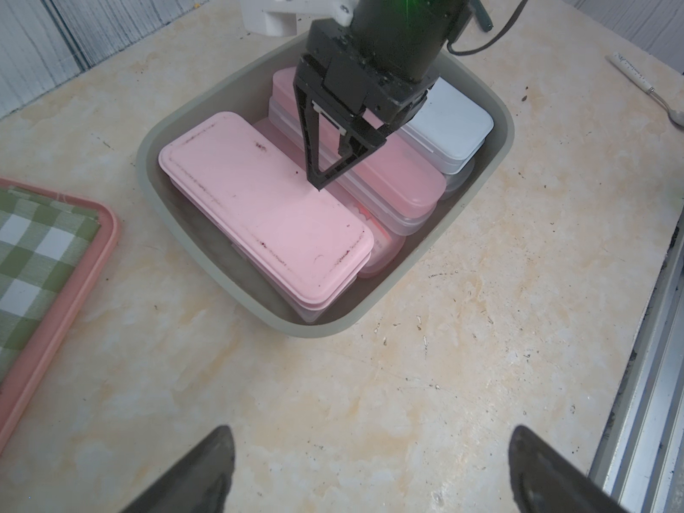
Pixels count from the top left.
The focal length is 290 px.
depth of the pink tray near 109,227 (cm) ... 30
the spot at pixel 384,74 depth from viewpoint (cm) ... 18
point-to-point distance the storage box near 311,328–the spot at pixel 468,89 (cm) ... 32
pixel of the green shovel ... Not in this picture.
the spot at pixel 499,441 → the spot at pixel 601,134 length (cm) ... 43
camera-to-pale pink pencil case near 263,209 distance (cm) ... 26
